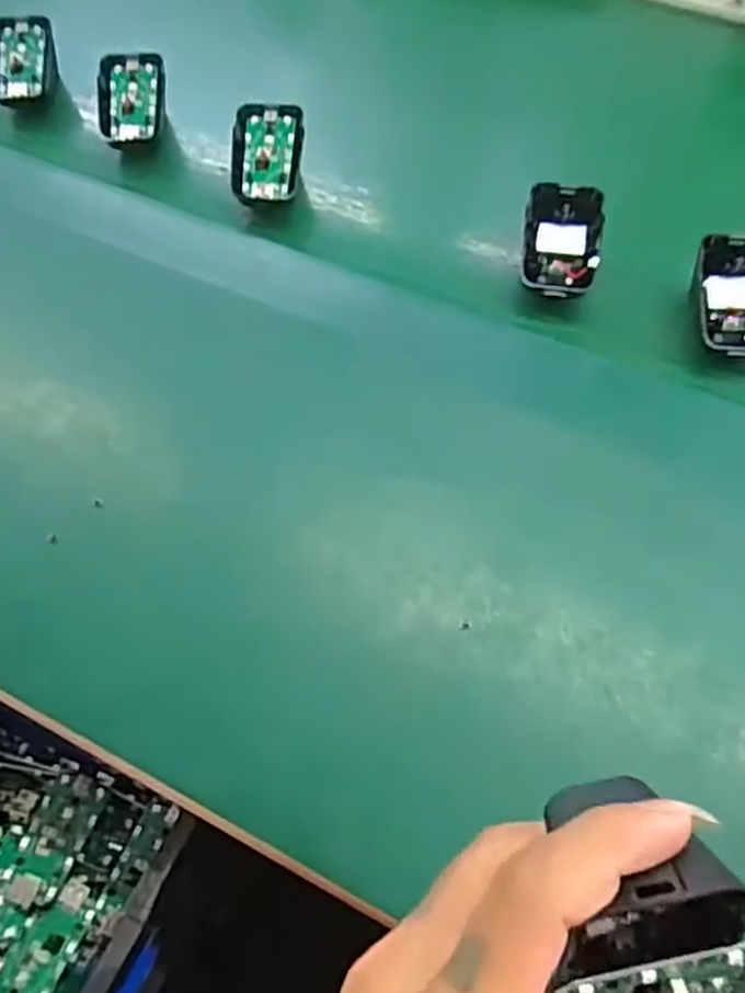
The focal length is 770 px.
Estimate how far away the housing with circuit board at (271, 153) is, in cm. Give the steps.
Edges: (267, 104), (267, 203)
Real size ≈ 6.4 cm
Size in the image = 203 - 104 = 99 px
Distance = focal length · real size / size in the image = 770 · 6.4 / 99 = 49.8 cm
